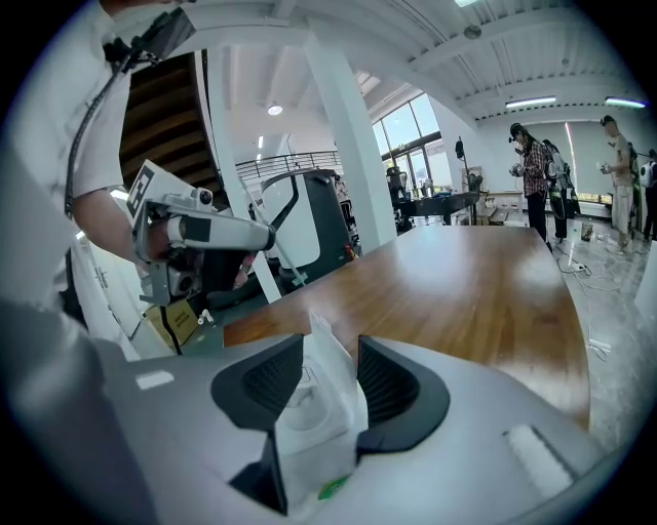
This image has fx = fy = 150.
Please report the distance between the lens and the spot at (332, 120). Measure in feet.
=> 3.1
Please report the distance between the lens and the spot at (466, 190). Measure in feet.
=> 12.5
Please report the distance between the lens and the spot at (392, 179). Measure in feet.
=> 9.7
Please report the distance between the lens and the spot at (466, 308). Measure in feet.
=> 0.7
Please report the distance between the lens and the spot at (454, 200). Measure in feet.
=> 3.5
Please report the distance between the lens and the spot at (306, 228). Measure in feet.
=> 4.3
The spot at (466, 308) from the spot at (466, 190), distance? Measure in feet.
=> 19.8
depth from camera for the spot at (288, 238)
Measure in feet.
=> 4.2
